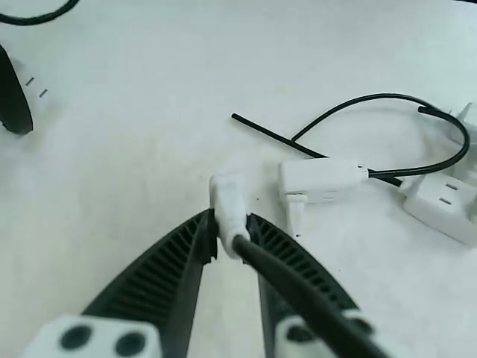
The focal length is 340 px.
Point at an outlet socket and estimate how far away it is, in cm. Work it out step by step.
Pixel: (443, 197)
Edges: (437, 229), (458, 179)
Size in the image = sqrt((458 - 437)^2 + (229 - 179)^2) = 54 px
Physical size ≈ 3.4 cm
Distance = focal length * physical size / size in the image = 340 * 3.4 / 54 = 21.4 cm
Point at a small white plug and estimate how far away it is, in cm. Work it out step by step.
Pixel: (225, 197)
Edges: (216, 218), (246, 215)
Size in the image = sqrt((246 - 216)^2 + (218 - 215)^2) = 30 px
Physical size ≈ 1.2 cm
Distance = focal length * physical size / size in the image = 340 * 1.2 / 30 = 13.6 cm
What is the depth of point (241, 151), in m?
0.26
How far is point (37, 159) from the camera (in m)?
0.27
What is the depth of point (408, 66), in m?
0.30
